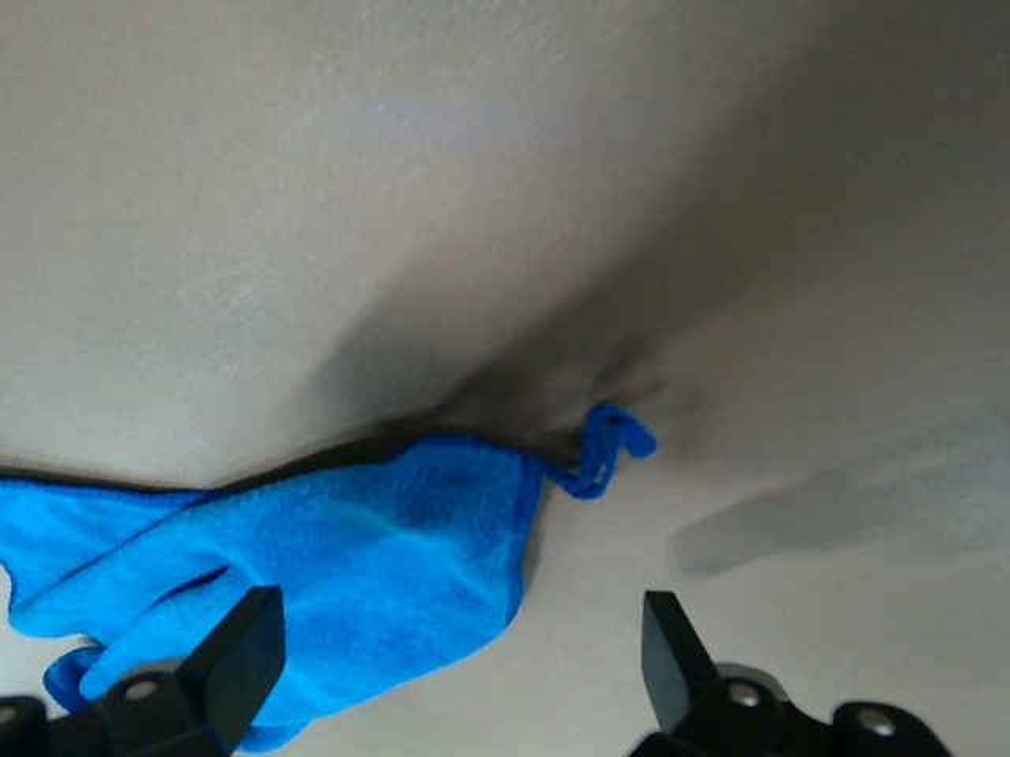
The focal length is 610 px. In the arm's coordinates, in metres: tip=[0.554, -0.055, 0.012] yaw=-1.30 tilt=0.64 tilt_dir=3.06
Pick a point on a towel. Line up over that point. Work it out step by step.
Towel: at (395, 555)
Where the gripper would land: (475, 582)
Error right in the picture ≈ -0.026 m
Error up in the picture ≈ -0.003 m
Picture right, in the arm's axes = (cos(yaw), sin(yaw)) = (cos(-1.30), sin(-1.30)) = (0.267, -0.964)
Picture up, in the arm's axes = (-sin(yaw), cos(yaw)) = (0.964, 0.267)
Move = error right * picture right + error up * picture up = -0.026 * (0.267, -0.964) + (-0.003) * (0.964, 0.267) = (-0.010, 0.024) m
Target = tip + move = (0.554, -0.055) + (-0.010, 0.024) = (0.544, -0.031) m
Length of the move = sqrt((-0.010)^2 + 0.024^2) = 0.026 m
Already lined up (within 0.02 m)? 0.026 >= 0.02, so no
